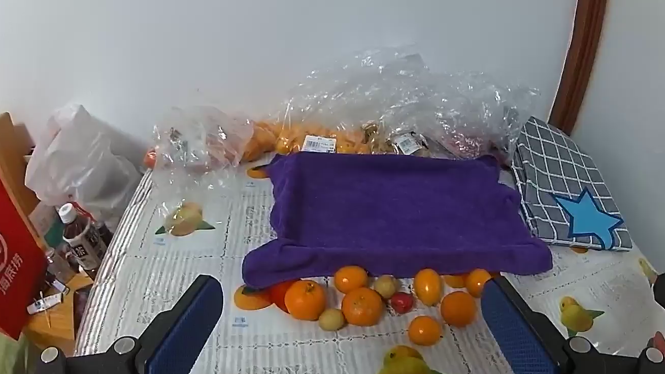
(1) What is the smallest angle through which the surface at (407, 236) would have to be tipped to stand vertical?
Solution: 89 degrees
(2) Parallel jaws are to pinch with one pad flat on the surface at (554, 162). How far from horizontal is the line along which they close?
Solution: 68 degrees
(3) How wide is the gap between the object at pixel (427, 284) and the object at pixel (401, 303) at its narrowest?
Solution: 0.5 inches
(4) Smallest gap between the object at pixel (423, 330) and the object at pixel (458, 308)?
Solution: 0.7 inches
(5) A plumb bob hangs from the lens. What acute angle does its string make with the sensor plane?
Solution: 37 degrees
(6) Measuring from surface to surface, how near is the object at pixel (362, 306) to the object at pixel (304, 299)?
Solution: 0.6 inches
